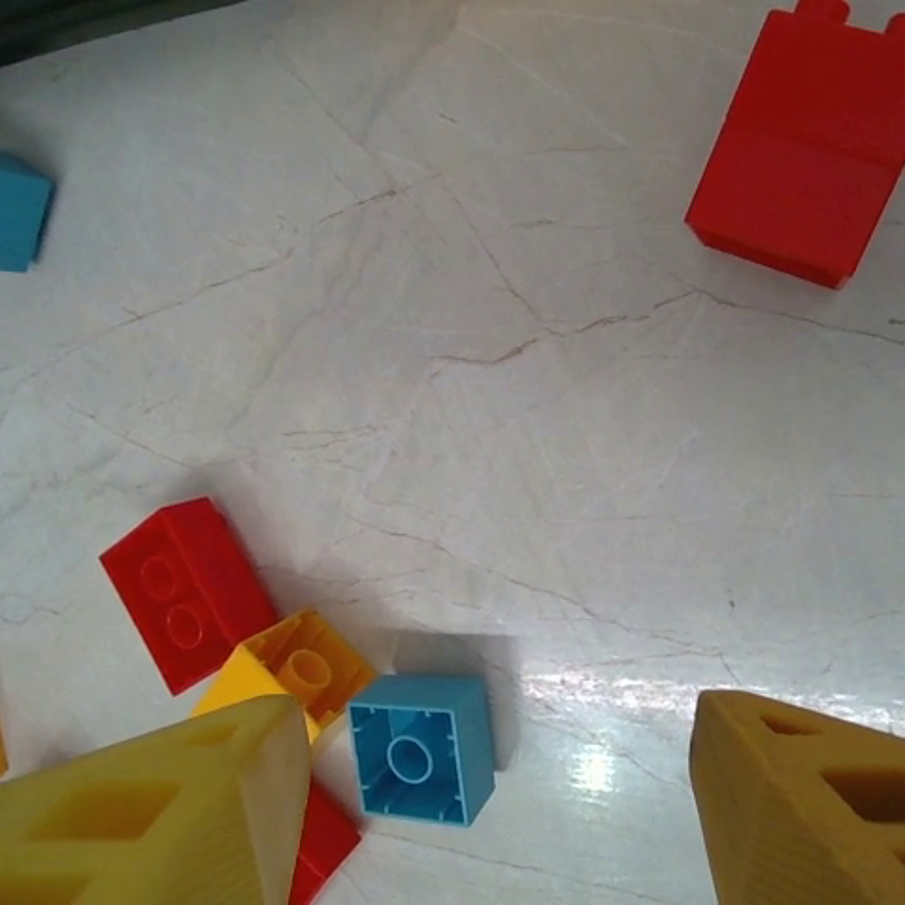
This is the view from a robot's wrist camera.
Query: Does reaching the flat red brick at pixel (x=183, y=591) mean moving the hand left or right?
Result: Left, that's it.
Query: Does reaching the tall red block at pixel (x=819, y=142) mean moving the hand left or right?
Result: Right, that's it.
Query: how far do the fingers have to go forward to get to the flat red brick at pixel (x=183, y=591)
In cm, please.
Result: Looks like 10.5 centimeters.
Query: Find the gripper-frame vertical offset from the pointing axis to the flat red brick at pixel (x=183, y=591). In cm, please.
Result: Move the gripper 5.6 centimeters down.
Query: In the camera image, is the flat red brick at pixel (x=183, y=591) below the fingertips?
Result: No.
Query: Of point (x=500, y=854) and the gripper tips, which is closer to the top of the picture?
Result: The gripper tips are closer to the top edge than point (x=500, y=854).
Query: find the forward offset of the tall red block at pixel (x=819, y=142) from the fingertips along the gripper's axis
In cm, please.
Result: It's 7.2 centimeters.
